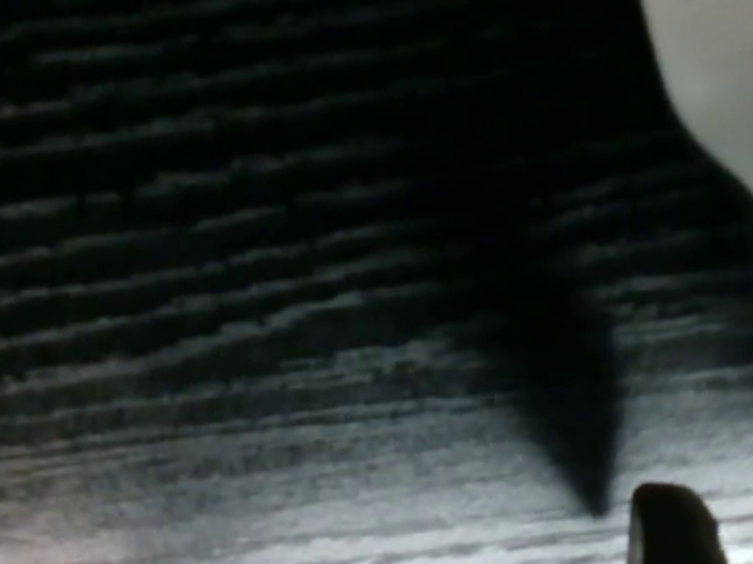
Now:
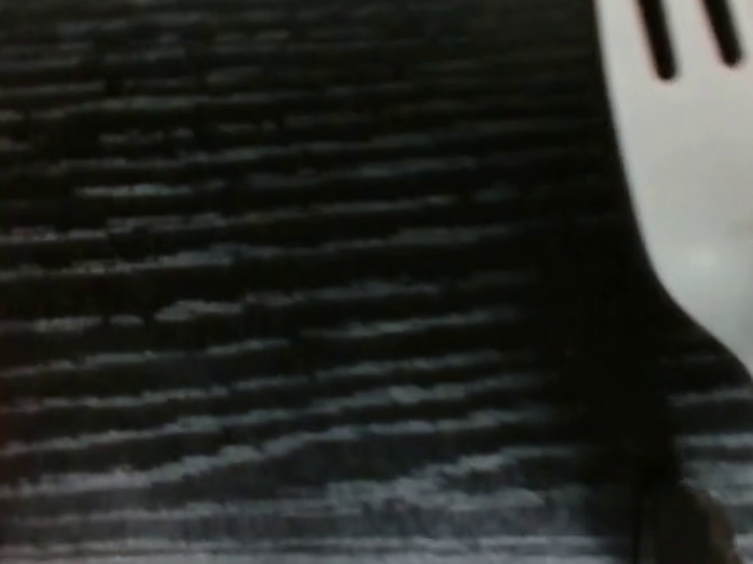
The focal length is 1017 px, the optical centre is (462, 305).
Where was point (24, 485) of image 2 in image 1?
[9, 383]
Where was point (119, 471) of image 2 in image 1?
[112, 360]
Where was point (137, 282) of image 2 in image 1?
[111, 156]
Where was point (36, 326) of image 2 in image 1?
[2, 213]
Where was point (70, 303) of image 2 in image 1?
[37, 183]
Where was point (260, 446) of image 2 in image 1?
[262, 321]
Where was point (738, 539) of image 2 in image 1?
[742, 369]
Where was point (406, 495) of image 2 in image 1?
[417, 357]
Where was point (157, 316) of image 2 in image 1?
[138, 192]
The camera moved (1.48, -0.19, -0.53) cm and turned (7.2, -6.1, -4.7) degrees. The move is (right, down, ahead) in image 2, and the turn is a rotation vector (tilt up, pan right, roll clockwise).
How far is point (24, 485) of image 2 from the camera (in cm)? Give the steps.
Same point in image 1: (9, 383)
Lens distortion: small
With the camera's turn undone = (9, 383) rotated by (-7.2, 6.1, 4.7) degrees = (118, 475)
Parallax in x = 118 - 24 = 94 px
Pixels from centre = 118 - 462 = -344 px
Depth = (focal length * move right - pixels from centre * move ahead) / parallax = (1017 * 1.48 - (-344) * (-0.53)) / 94 = (1505.16 - 182.32) / 94 = 1322.84 / 94 = 14.1 cm
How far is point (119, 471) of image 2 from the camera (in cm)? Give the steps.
Same point in image 1: (112, 360)
Lens distortion: small
With the camera's turn undone = (112, 360) rotated by (-7.2, 6.1, 4.7) degrees = (217, 462)
Parallax in x = 217 - 119 = 98 px
Pixels from centre = 217 - 462 = -245 px
Depth = (focal length * move right - pixels from centre * move ahead) / parallax = (1017 * 1.48 - (-245) * (-0.53)) / 98 = (1505.16 - 129.85) / 98 = 1375.31 / 98 = 14.0 cm
